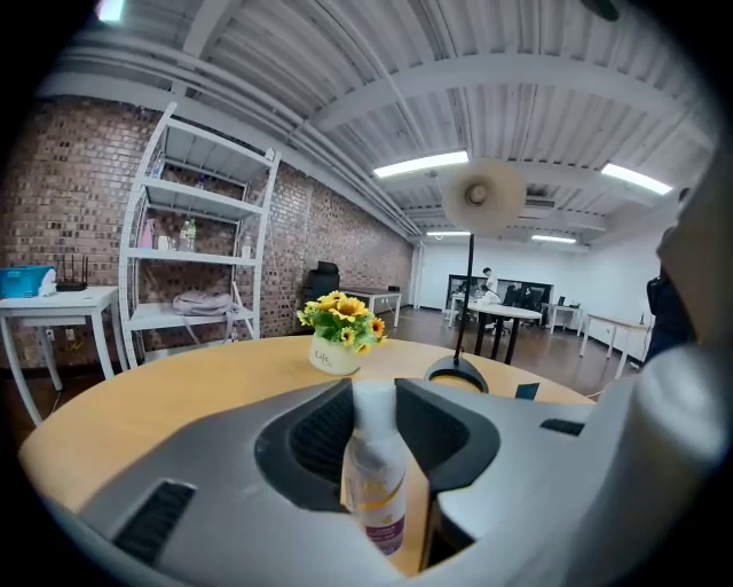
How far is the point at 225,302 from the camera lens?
1049mm

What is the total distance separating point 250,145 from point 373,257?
3116 mm

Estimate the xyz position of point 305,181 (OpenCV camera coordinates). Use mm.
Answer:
(-937, -1533, 2181)

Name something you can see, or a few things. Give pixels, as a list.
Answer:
- purple label (386, 534)

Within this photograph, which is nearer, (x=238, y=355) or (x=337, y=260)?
(x=238, y=355)

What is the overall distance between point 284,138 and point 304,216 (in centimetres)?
109.8

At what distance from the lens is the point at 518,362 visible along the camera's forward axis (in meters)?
1.98

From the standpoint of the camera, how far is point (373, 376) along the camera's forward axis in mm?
371

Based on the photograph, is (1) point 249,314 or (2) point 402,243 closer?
(1) point 249,314

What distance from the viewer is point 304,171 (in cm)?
210.4

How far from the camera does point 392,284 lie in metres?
4.99

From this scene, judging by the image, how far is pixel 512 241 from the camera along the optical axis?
4213 millimetres

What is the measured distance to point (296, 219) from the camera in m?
2.17

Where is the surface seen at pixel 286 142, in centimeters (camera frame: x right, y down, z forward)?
(-110.6, -192.9, 176.1)

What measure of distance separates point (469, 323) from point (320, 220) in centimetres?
428.2

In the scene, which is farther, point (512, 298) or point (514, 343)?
point (512, 298)

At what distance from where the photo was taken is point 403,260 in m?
5.58

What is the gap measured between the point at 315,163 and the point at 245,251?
74.48 inches
